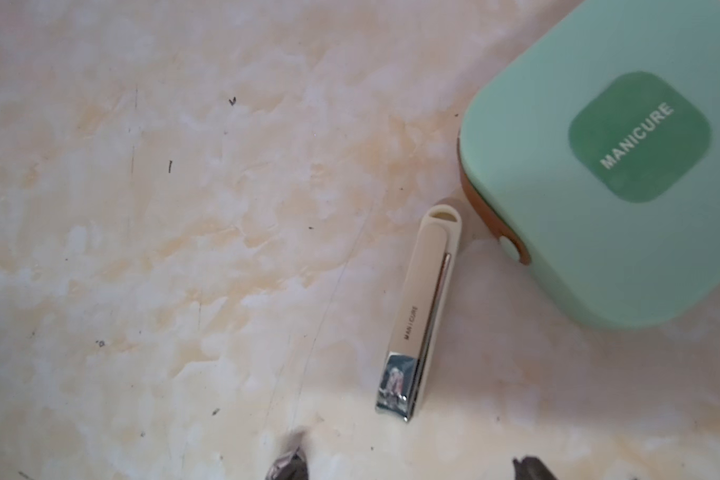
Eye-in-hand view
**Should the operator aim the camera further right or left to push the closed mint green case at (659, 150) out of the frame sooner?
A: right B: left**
B

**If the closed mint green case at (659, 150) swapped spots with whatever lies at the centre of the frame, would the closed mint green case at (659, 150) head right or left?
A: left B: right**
A

